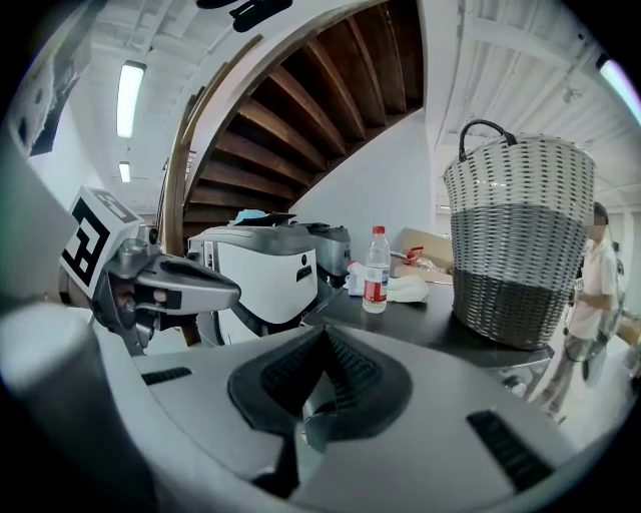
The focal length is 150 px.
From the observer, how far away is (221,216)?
1.473 m

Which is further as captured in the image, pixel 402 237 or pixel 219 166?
pixel 402 237

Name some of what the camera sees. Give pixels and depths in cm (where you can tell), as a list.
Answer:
- dark flat table (431, 326): 29.6 cm
- tall woven basket (518, 255)

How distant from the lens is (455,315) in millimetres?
326

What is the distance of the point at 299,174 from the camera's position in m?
1.612

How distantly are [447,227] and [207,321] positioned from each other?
5.009 metres

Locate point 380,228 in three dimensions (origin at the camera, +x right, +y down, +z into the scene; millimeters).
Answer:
(140, -59, 363)

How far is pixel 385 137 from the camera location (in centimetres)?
140.5

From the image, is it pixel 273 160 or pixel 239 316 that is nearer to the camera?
pixel 239 316

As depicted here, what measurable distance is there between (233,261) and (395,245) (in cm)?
157.0

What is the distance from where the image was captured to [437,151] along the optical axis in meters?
1.891

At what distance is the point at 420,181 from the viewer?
139.0 cm

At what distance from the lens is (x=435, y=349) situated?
0.726ft

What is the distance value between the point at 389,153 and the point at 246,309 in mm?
1909

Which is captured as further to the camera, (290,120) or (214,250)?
(290,120)

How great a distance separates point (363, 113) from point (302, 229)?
1.448 metres

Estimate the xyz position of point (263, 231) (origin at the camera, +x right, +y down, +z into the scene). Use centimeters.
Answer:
(-24.4, -8.2, 57.9)

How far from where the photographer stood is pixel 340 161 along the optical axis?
1.632m
